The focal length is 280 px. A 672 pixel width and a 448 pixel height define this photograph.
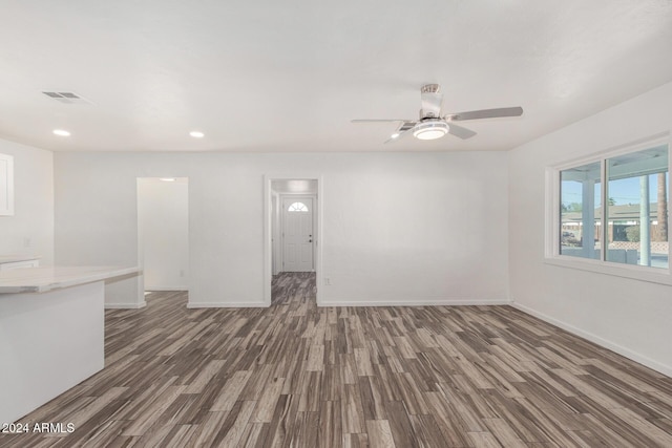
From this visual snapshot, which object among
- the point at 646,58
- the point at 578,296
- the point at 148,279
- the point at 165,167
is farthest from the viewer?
the point at 148,279

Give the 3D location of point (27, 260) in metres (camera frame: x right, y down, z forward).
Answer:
(-3.80, 0.45, 3.45)

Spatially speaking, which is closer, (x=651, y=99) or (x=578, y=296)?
(x=651, y=99)

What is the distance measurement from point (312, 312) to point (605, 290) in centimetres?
352

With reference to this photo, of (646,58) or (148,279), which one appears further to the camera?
(148,279)

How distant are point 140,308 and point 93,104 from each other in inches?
125

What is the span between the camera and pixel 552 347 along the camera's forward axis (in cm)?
294

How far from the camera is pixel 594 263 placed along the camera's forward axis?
312 centimetres

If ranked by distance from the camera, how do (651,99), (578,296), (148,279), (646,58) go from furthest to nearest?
(148,279), (578,296), (651,99), (646,58)

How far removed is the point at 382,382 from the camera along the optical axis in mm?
2289

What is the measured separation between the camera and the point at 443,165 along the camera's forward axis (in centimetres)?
454

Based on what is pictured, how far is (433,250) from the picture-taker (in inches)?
179

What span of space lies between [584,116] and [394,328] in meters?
3.23

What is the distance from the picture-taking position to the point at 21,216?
13.1ft

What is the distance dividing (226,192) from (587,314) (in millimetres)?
5034

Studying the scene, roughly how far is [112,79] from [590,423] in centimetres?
420

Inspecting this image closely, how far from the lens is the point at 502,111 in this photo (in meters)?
2.05

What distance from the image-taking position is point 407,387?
2.21 meters

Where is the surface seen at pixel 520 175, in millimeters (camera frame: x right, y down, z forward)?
(2809, -736, 4262)

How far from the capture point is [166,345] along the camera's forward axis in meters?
3.05

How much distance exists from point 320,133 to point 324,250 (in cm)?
185

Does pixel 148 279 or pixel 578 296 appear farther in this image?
pixel 148 279

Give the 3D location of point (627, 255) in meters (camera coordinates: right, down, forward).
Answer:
(3.01, 0.33, 2.88)
